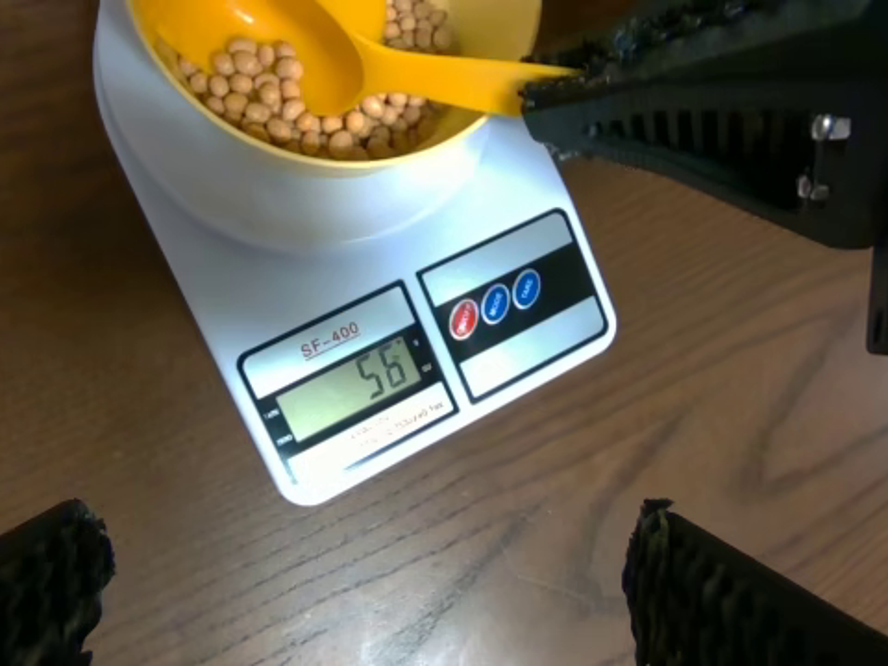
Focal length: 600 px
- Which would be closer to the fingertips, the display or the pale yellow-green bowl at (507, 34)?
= display
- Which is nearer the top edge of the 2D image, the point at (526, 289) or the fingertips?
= the point at (526, 289)
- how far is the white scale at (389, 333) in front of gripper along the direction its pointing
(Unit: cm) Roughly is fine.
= 13
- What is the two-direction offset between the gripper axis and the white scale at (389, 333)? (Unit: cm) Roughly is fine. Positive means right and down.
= 1, 3
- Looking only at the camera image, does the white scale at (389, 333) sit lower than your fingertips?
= no
